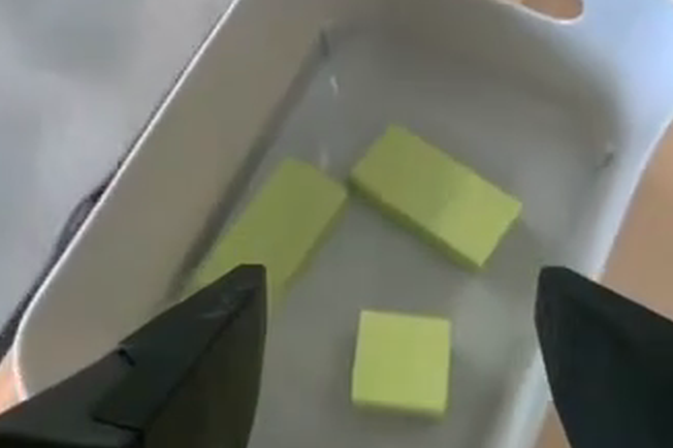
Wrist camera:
Query: How far left or right of the fingertips is the white tray seen at <356, 46>? Roughly is fine. Answer in a sentence.
Result: The TCP must translate sideways to align with the white tray seen at <356, 46>, by 1 cm to the left.
Query: What is the forward (approach-axis) distance from the jaw tips to the yellow-green cube seen at <411, 178>? Roughly is fine. Answer in a sentence.
Result: The forward distance from the fingertips along the tool axis to the yellow-green cube seen at <411, 178> is 14 cm.
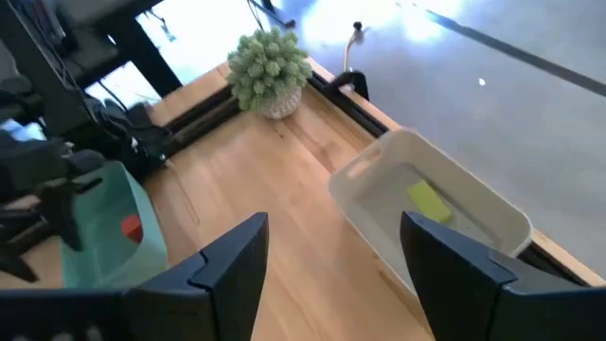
Query: How far left or right of the fingertips is the yellow-green block seen at <428, 202>? Roughly is fine. Answer in a sentence.
Result: The TCP must translate sideways to align with the yellow-green block seen at <428, 202>, by 15 cm to the right.
Query: What is the forward (approach-axis) distance from the jaw tips to the yellow-green block seen at <428, 202>? Roughly is fine. Answer in a sentence.
Result: The forward distance from the fingertips along the tool axis to the yellow-green block seen at <428, 202> is 27 cm.
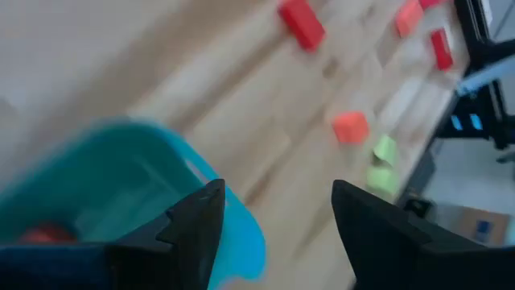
Query: How far left or right of the fingertips is the orange block seen at <349, 123>? Roughly is fine. Answer in a sentence.
Result: The TCP must translate sideways to align with the orange block seen at <349, 123>, by 10 cm to the right.
Query: What is the forward (approach-axis) distance from the jaw tips to the orange block seen at <349, 123>? Roughly is fine. Answer in a sentence.
Result: The forward distance from the fingertips along the tool axis to the orange block seen at <349, 123> is 21 cm.
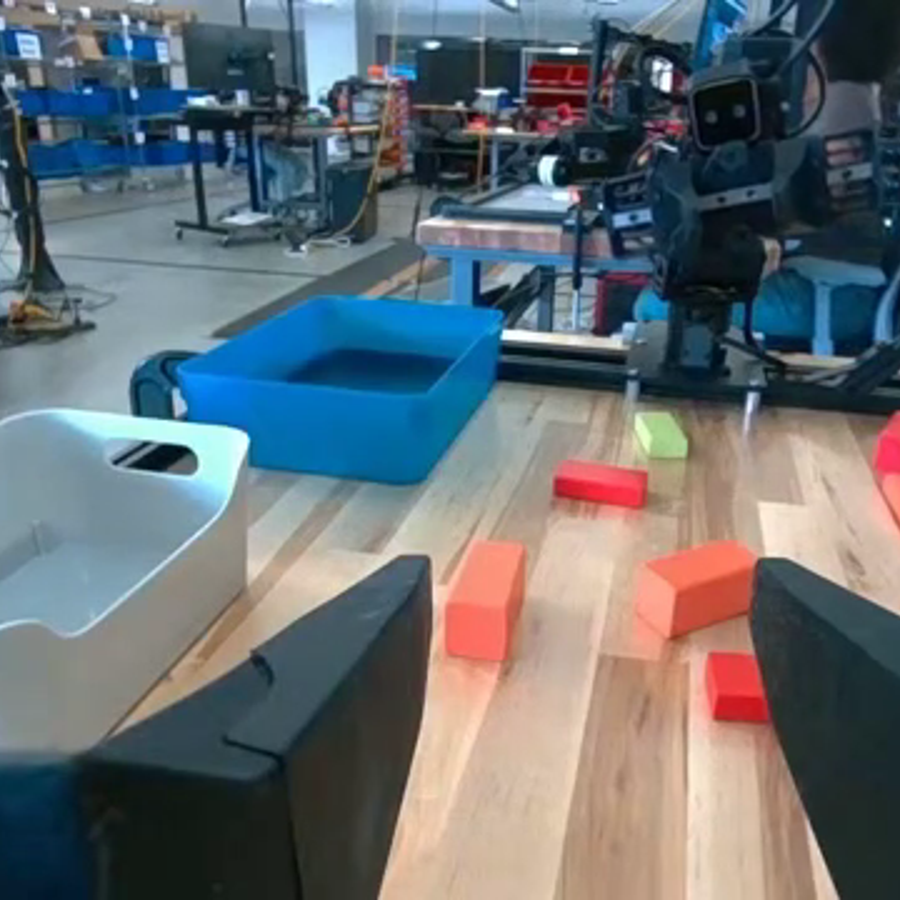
Query: How far left or right of the fingertips is the orange block seen at <696, 578>? Roughly is fine. Answer in a sentence.
Result: The TCP must translate sideways to align with the orange block seen at <696, 578>, by 7 cm to the right.
Query: What is the forward (approach-axis) distance from the jaw tips to the orange block seen at <696, 578>? Roughly is fine. Answer in a sentence.
Result: The forward distance from the fingertips along the tool axis to the orange block seen at <696, 578> is 26 cm.
